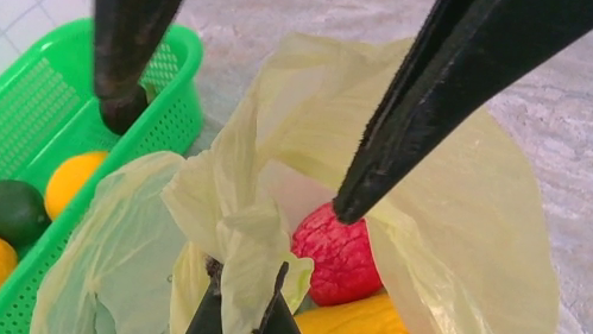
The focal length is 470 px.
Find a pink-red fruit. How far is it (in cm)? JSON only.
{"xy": [338, 254], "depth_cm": 30.5}
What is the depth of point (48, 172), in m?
0.546
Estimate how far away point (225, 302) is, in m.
0.075
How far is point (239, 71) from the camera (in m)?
0.550
